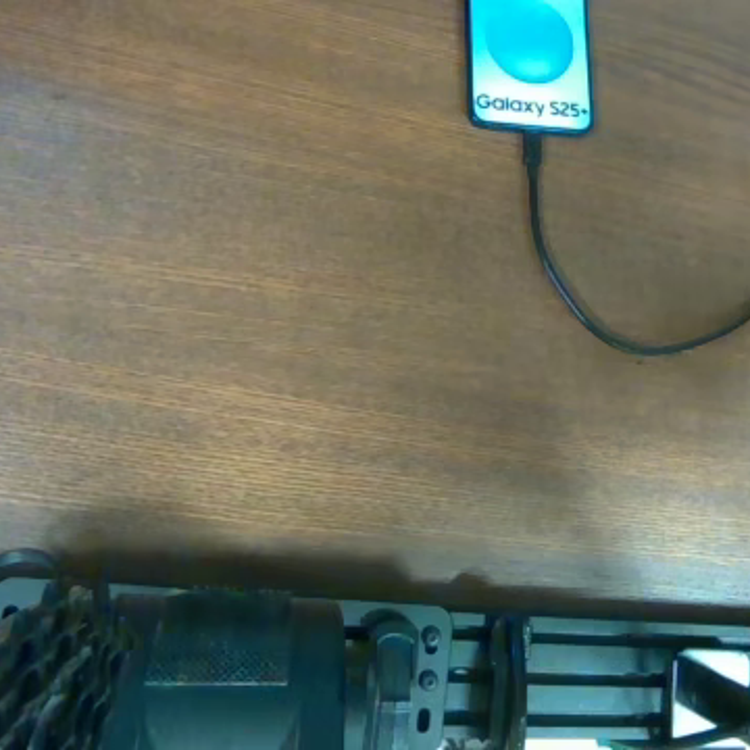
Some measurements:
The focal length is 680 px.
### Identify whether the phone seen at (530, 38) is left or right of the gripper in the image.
Right

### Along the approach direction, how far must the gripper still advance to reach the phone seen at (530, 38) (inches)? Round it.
Around 15 inches

